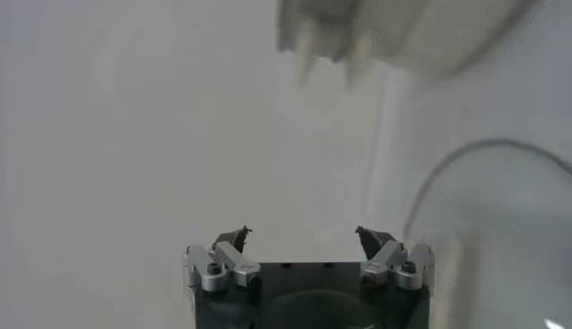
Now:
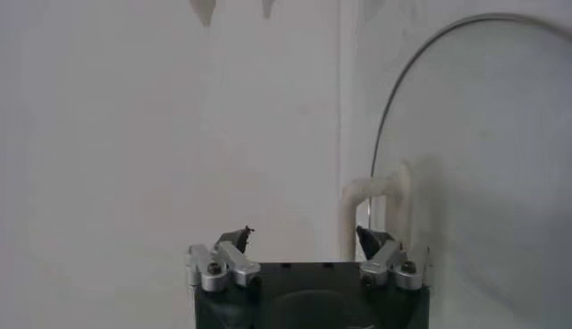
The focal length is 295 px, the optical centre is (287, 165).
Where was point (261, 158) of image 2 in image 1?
[298, 184]
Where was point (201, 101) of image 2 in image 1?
[255, 127]
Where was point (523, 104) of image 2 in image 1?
[543, 206]
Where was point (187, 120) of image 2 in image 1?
[240, 142]
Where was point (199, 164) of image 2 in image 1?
[244, 182]
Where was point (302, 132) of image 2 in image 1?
[337, 167]
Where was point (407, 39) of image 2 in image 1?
[455, 125]
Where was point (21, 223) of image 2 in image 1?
[82, 209]
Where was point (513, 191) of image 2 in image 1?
[529, 261]
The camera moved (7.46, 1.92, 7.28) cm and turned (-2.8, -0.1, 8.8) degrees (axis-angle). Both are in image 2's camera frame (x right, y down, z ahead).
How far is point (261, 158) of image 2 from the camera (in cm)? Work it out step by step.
Same point in image 1: (298, 184)
Lens distortion: small
Corrected for the turn = (298, 184) rotated by (2.8, 0.1, -8.8) degrees = (300, 168)
Disparity in x = 300 - 261 = 39 px
Pixels from centre = 300 - 287 = 13 px
Depth = (focal length * move right - pixels from centre * move ahead) / disparity = (295 * 7.46 - 13 * 7.28) / 39 = (2200.7 - 94.64) / 39 = 2106.06 / 39 = 54.0 cm
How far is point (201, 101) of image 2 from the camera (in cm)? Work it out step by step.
Same point in image 1: (255, 127)
Lens distortion: small
Corrected for the turn = (255, 127) rotated by (2.8, 0.1, -8.8) degrees = (249, 118)
Disparity in x = 249 - 201 = 48 px
Pixels from centre = 249 - 287 = -38 px
Depth = (focal length * move right - pixels from centre * move ahead) / disparity = (295 * 7.46 - (-38) * 7.28) / 48 = (2200.7 - (-276.64)) / 48 = 2477.34 / 48 = 51.6 cm
